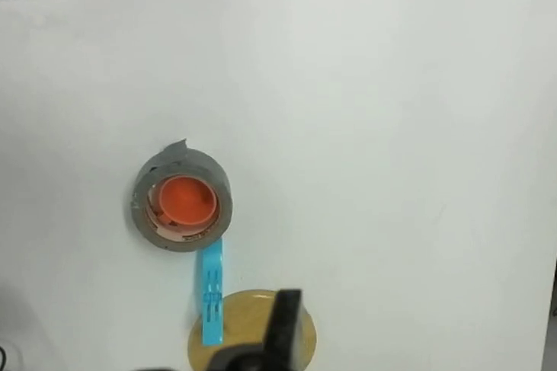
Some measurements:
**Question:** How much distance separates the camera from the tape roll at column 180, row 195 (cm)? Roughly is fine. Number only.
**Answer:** 59

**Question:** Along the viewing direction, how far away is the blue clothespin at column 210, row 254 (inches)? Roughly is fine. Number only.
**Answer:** 25

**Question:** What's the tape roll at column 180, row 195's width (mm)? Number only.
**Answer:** 107

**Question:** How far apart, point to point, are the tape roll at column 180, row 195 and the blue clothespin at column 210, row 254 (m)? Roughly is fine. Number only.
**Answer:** 0.08

